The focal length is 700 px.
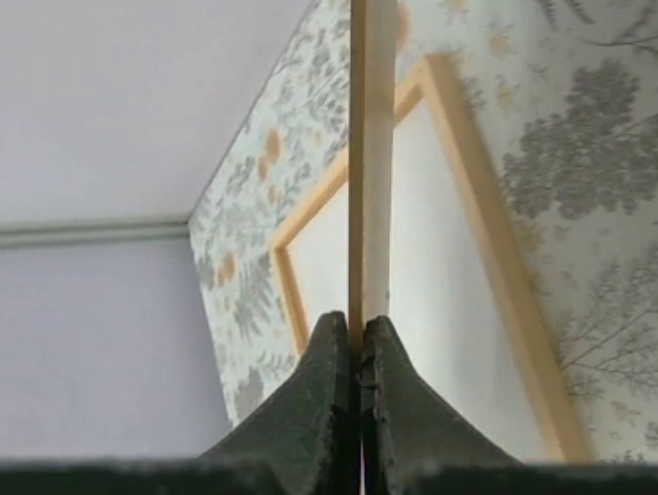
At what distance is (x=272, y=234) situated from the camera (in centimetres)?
80.4

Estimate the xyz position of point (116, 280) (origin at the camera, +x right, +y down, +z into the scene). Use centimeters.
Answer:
(-31.8, 4.9, 106.3)

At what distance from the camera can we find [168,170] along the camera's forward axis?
3.098 feet

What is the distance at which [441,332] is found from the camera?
0.53 m

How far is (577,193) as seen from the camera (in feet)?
1.34

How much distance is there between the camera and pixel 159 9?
66.1 centimetres

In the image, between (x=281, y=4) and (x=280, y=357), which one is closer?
(x=281, y=4)

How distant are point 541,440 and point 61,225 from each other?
0.80 metres

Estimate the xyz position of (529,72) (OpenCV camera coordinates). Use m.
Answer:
(0.127, -0.111, 0.435)

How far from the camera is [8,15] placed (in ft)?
2.05

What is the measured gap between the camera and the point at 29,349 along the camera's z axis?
97.6 centimetres

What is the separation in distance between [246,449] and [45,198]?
0.94m

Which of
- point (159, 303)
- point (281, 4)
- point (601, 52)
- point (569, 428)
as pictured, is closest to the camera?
point (601, 52)

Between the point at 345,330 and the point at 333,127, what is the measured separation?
21.56 inches

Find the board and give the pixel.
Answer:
(370, 84)

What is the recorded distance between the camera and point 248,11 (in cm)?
68.9

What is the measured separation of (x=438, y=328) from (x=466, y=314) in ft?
0.13

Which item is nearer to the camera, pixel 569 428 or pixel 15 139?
pixel 569 428
